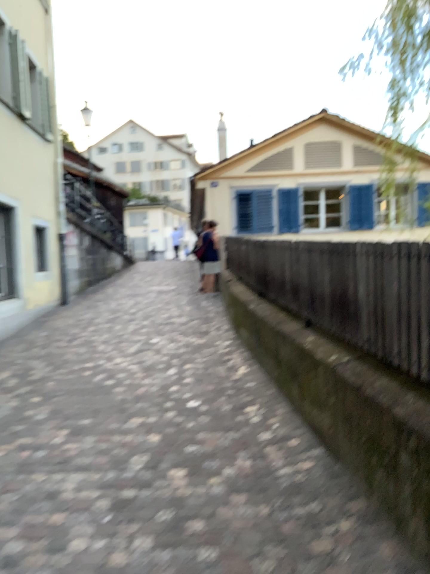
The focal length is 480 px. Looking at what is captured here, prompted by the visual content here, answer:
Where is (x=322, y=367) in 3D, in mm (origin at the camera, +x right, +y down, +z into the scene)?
(665, 533, 2951)

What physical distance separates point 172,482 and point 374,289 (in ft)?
4.96

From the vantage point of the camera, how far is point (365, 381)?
238 centimetres

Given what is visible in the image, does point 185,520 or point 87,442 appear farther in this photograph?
point 87,442

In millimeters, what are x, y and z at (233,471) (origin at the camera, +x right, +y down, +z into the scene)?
(109, 1100, 2789)

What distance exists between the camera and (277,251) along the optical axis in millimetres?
4391

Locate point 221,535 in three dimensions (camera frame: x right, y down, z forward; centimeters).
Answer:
(4, 117, 220)

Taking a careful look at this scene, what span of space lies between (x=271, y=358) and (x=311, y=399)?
4.21ft

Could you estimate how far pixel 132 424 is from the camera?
11.3 feet

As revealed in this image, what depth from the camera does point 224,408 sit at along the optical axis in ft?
12.3

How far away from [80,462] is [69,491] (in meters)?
0.32

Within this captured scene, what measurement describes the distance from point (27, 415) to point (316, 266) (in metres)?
2.40

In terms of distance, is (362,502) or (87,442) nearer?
(362,502)

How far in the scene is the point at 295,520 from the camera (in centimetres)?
230

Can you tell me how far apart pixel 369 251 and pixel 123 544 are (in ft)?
5.97

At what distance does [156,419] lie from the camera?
3.54 meters

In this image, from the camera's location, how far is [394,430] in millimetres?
2096

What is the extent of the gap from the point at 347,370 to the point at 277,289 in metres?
2.04

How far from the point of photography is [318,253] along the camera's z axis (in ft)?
10.8

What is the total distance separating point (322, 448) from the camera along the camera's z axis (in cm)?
294
